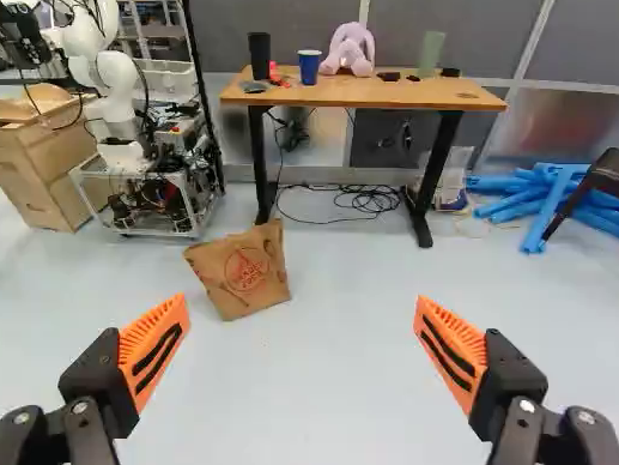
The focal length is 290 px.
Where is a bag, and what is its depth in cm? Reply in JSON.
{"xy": [240, 269], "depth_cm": 108.6}
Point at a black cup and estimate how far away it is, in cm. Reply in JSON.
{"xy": [259, 41], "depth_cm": 111.1}
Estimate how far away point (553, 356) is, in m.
1.013
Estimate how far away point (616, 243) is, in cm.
145.5
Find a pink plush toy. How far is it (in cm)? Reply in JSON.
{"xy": [352, 46], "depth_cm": 122.5}
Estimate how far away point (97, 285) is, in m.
1.211
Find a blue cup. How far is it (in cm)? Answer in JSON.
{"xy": [309, 58], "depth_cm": 108.9}
